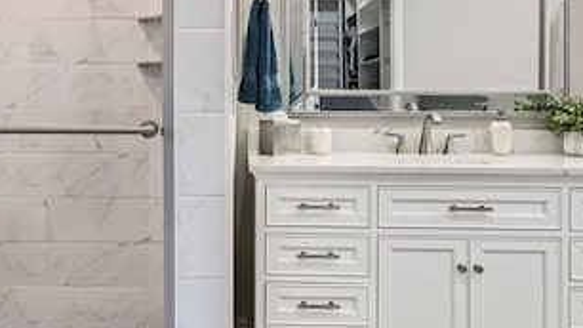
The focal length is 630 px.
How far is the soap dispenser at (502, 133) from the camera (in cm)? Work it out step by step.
Edge pixels: (500, 110), (500, 155)
Physical size ≈ 19.6 cm
Size in pixels = 155 - 110 = 45 px
Depth = focal length × physical size / size in pixels = 630 × 19.6 / 45 = 274.4 cm
